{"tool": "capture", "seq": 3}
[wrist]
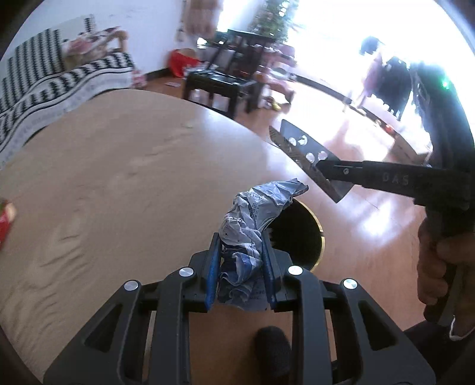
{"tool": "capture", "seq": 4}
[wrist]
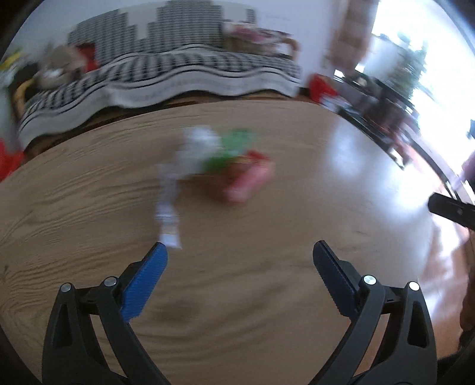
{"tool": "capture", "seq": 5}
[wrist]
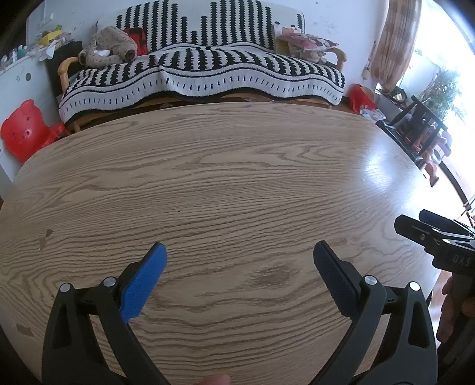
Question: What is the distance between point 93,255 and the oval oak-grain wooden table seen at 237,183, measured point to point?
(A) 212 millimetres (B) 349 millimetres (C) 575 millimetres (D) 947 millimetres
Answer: A

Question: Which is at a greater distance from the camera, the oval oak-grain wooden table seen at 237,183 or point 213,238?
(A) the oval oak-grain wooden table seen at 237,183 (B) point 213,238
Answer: A

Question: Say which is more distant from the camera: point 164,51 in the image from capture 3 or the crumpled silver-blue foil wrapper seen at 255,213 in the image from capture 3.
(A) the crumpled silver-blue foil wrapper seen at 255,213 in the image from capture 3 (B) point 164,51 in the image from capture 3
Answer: B

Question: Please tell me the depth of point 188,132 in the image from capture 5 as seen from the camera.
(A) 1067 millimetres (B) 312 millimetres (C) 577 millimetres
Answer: B

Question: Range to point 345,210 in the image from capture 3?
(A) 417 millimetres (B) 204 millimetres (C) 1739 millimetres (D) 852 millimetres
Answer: D

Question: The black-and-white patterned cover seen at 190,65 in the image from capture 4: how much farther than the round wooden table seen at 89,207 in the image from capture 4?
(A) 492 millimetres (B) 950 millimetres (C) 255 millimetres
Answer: A

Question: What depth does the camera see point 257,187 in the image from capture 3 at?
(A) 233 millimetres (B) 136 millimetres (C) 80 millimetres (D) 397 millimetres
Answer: B

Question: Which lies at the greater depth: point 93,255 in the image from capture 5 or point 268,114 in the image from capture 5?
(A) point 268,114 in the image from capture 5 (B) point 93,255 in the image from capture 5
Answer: A

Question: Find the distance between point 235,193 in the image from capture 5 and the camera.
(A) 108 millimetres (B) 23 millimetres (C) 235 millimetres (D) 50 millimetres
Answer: C

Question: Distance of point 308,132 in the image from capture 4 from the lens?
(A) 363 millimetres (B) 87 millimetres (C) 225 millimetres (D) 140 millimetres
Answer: A

